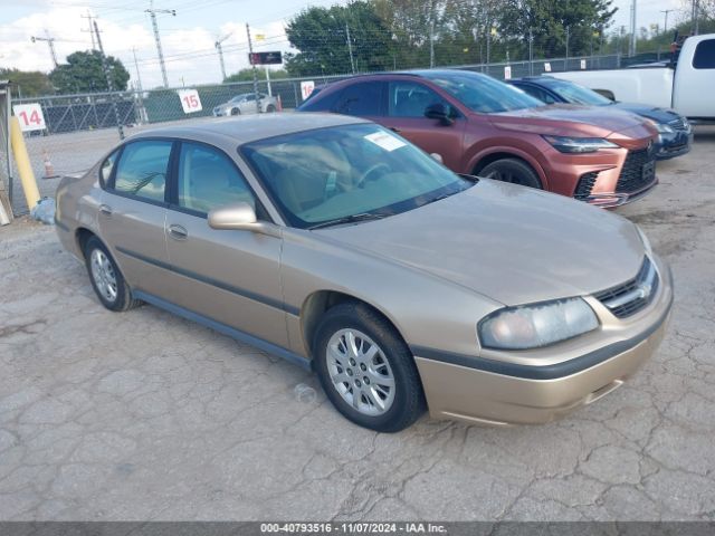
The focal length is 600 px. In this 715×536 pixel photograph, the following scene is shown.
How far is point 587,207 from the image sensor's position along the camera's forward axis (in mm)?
3613

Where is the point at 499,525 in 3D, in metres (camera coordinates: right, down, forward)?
(0.57, 1.03, 2.41)

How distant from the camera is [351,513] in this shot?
2.56 meters

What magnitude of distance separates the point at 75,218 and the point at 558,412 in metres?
4.12

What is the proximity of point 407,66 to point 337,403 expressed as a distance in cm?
4251

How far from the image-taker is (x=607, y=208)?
6062mm

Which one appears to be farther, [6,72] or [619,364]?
[6,72]

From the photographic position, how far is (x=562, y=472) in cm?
268

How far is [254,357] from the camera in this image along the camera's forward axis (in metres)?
4.04

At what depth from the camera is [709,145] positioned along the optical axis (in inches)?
437

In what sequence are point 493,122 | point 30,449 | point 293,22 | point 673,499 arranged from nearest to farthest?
point 673,499
point 30,449
point 493,122
point 293,22

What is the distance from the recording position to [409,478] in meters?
2.74

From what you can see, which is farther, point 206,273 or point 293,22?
point 293,22

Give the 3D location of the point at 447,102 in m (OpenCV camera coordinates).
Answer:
(0.98, -1.80, 6.53)

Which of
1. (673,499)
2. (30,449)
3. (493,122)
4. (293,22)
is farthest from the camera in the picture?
(293,22)

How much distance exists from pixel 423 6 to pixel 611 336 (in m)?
45.6

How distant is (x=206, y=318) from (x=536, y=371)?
2.28 metres

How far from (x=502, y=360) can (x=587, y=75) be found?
11.1 m

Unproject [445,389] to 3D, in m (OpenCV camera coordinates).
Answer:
(0.39, 0.54, 2.66)

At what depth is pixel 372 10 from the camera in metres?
46.8

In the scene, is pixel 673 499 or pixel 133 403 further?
pixel 133 403

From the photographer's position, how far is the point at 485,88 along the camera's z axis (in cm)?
684

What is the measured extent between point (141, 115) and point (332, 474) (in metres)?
16.0
